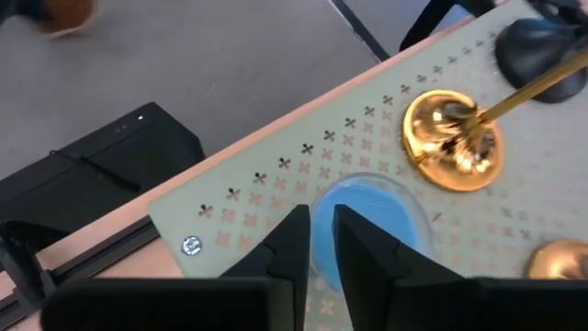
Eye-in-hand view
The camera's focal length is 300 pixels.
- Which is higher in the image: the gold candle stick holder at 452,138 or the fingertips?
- In the image, the gold candle stick holder at 452,138 appears higher than the fingertips.
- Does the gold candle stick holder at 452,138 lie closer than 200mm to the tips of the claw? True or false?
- True.
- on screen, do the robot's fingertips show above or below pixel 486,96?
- In the image, the robot's fingertips are below pixel 486,96.
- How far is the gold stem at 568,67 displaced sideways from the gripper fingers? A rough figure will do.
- Roughly 101mm to the right.
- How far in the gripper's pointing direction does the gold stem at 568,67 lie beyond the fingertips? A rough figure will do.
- Around 31mm to go.
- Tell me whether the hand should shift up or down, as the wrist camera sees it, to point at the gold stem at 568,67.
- It's up.
